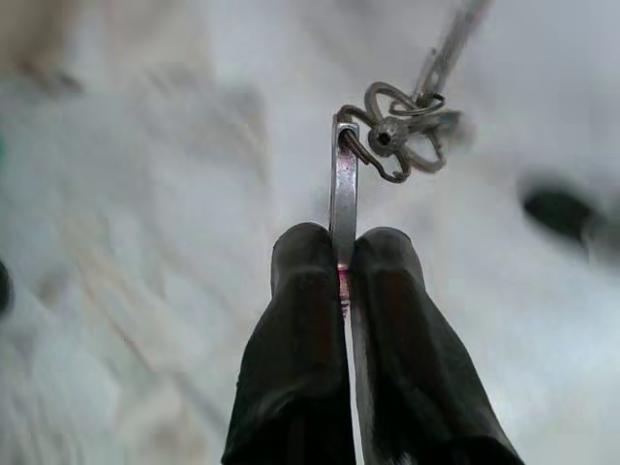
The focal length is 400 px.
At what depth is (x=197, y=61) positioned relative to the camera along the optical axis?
883 mm

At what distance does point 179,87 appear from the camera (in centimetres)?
90.6

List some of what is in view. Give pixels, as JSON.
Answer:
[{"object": "keys", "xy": [401, 136]}]

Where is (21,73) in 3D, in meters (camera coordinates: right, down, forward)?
(-0.744, -0.412, 0.992)

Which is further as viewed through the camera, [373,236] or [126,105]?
[126,105]

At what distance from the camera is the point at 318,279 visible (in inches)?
2.96

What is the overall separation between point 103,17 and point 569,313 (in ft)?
3.967

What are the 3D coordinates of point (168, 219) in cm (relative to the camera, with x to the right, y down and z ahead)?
(-35.4, -3.6, 95.3)

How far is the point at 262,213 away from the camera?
0.840 meters

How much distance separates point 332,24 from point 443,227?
1.519 feet

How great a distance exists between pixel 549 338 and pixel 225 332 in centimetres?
64.9

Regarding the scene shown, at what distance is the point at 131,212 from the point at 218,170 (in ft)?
0.981

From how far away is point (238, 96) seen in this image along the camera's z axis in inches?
33.44

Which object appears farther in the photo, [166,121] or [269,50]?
[166,121]

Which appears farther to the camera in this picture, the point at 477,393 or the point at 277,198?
the point at 277,198

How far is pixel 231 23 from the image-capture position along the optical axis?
2.778ft

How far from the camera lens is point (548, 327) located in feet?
2.008

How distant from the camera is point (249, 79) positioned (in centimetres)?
83.8
